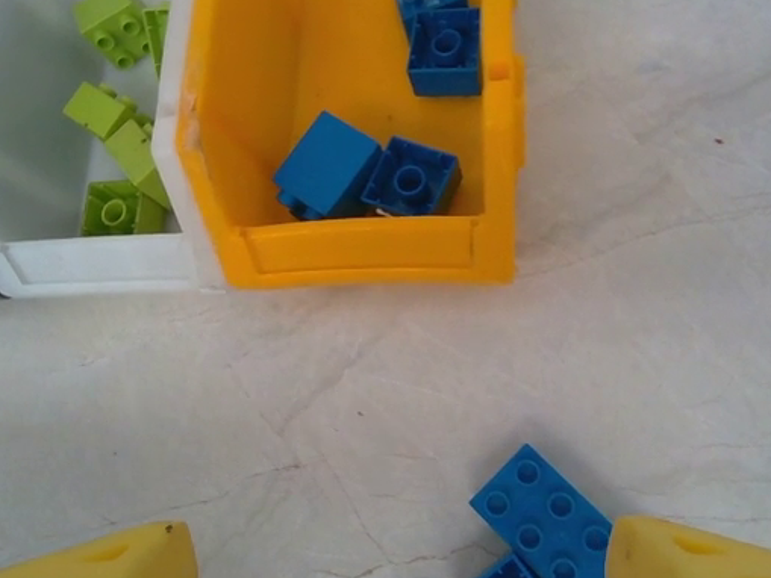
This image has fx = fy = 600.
Is my hand over to the left of the orange container at (367, 250)? Return JSON. -> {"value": false}
In the picture, is the white container at (94, 262) further left or further right than the orange container at (367, 250)? Return JSON. -> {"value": "left"}
